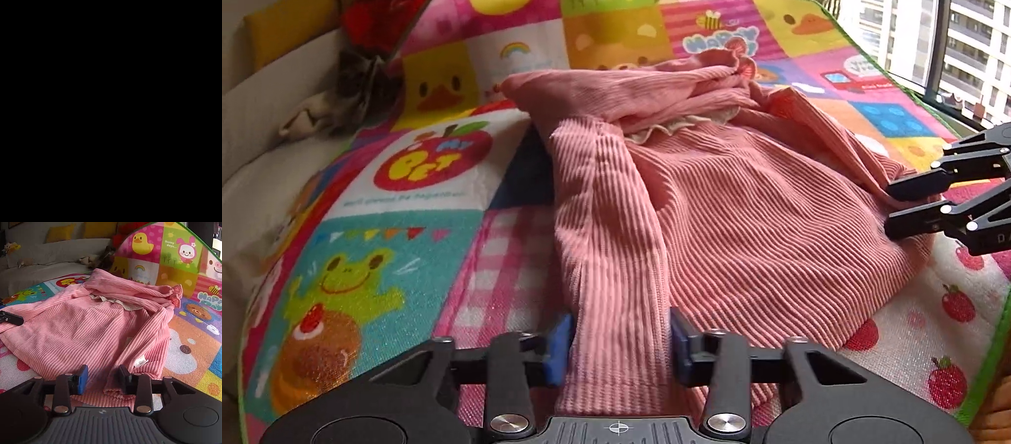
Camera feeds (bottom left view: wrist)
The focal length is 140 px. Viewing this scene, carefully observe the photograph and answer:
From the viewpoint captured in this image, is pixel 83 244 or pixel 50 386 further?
pixel 83 244

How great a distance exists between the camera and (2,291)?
1.084 meters

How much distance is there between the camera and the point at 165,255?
54.4 centimetres

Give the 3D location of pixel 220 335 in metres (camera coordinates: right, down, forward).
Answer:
(0.259, 0.005, 0.256)

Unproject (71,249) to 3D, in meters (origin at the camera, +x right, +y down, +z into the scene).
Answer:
(-0.412, -0.909, 1.296)

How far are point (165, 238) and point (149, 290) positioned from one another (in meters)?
0.435

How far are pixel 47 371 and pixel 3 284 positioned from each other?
1455mm

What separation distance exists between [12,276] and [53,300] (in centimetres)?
125.1

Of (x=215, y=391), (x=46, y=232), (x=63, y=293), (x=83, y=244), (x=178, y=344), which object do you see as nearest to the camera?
(x=215, y=391)

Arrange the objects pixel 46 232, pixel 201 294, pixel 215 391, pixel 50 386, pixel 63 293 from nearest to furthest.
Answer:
1. pixel 50 386
2. pixel 215 391
3. pixel 63 293
4. pixel 201 294
5. pixel 46 232

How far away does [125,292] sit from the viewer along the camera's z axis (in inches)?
12.08

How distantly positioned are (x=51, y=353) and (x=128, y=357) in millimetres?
101

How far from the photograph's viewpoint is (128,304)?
30.3 cm

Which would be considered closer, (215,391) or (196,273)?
(215,391)

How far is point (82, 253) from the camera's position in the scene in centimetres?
126.5

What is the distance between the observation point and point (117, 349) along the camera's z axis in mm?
196

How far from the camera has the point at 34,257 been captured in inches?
57.61

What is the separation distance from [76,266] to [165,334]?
1.126 metres

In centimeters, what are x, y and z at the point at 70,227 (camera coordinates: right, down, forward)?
(-46.9, -128.8, 129.5)

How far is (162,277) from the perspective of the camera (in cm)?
59.5

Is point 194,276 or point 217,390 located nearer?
point 217,390

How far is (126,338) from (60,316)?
126mm

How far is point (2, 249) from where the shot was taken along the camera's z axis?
1594 millimetres
